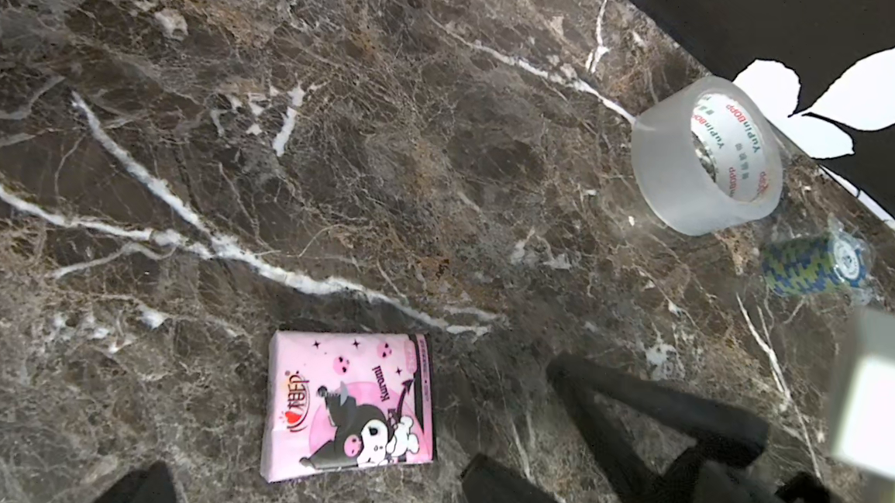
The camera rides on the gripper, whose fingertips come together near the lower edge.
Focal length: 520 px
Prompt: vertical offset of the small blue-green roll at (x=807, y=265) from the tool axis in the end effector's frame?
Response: 0.121 metres down.

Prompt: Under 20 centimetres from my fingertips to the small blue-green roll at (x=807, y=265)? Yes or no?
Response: No.

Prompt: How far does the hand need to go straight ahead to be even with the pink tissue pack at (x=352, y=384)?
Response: 0.102 metres.

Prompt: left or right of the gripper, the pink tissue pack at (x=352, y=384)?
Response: Left.

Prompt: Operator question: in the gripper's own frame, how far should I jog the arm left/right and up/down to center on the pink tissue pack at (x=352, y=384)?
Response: 0.040 metres left; 0.078 metres down.

